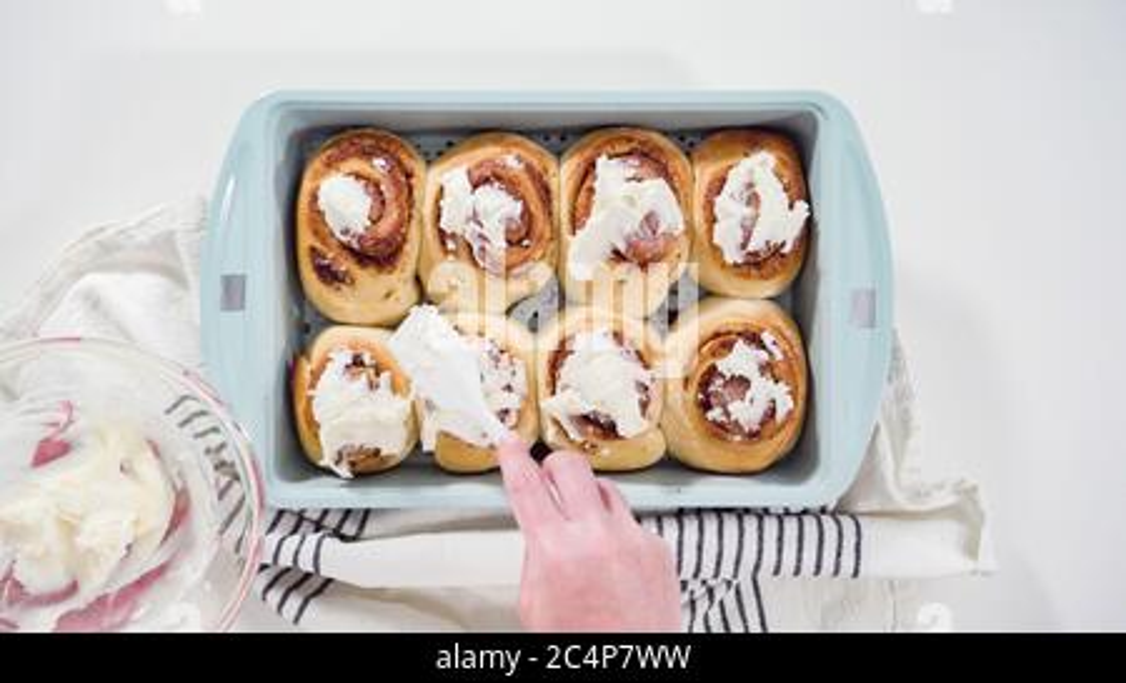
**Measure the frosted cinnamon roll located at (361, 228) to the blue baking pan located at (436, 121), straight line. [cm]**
Approx. 7.8 cm

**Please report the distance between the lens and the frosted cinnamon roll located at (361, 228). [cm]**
Approx. 91.8 cm

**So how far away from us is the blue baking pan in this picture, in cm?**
Approx. 94.6 cm

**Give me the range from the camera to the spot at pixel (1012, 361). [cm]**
Approx. 99.9 cm

